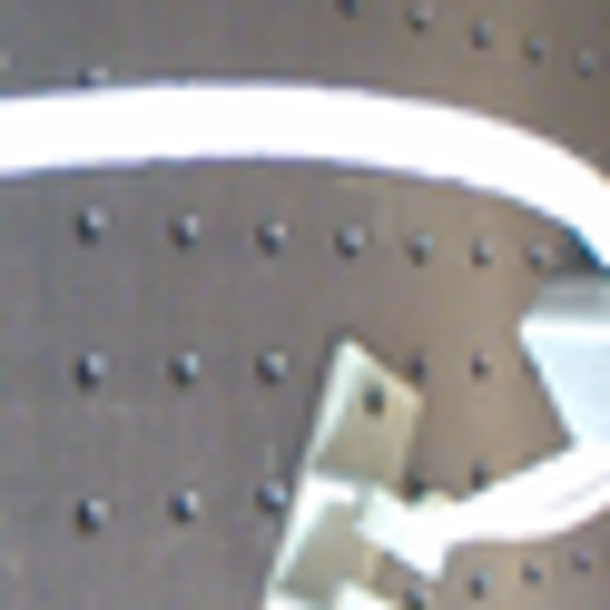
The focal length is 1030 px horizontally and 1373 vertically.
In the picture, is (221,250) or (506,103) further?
(506,103)

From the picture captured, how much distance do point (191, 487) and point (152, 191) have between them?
5.3 cm

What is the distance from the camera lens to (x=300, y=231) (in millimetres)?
260

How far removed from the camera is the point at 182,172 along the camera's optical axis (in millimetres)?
241

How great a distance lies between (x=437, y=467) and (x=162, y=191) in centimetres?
10.1

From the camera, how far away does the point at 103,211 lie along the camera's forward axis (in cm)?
22.9

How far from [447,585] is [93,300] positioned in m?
0.123

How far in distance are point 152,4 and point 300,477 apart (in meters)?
0.095

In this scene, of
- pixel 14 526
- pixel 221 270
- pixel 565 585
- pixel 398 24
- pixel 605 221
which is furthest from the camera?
pixel 565 585

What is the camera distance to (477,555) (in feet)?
0.969

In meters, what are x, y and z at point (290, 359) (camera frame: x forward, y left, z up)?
(0.258, 0.004, -0.010)

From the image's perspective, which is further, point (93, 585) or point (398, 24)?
point (398, 24)

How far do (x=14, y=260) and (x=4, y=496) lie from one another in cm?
3.8

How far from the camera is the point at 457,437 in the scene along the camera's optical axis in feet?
0.955

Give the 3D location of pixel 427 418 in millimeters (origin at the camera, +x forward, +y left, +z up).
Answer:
(284, -34, -24)

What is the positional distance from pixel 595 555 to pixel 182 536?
154mm

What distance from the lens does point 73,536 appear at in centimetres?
22.4

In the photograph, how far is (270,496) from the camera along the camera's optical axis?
0.259 m

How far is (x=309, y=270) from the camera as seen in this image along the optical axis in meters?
0.262

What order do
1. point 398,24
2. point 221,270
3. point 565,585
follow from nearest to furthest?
point 221,270
point 398,24
point 565,585

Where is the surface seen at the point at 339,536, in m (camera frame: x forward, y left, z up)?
(0.261, -0.009, -0.044)

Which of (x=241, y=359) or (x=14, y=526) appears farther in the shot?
(x=241, y=359)

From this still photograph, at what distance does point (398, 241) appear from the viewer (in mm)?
279
